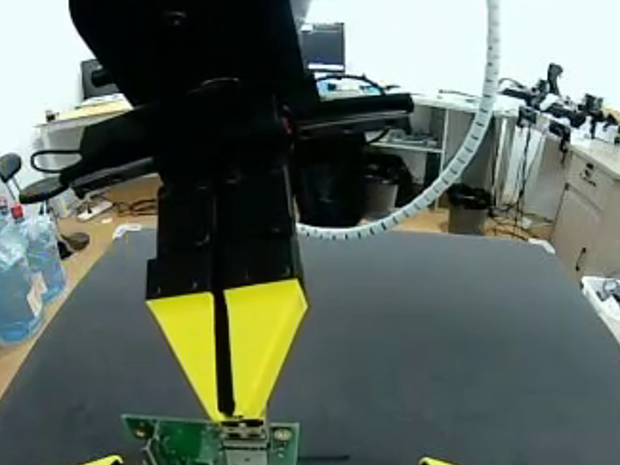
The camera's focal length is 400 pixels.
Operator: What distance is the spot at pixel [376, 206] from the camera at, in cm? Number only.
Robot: 241.9
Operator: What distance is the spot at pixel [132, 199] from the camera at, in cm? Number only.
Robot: 273.0
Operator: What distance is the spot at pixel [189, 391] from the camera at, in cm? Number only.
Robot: 31.2
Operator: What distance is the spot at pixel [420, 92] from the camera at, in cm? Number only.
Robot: 244.5
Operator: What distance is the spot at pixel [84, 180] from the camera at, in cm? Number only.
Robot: 14.5
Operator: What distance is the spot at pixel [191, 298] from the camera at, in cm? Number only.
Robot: 11.3
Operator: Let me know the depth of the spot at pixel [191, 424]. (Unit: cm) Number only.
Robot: 12.4
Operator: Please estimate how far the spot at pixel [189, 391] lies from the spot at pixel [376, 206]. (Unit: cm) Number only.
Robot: 218.8
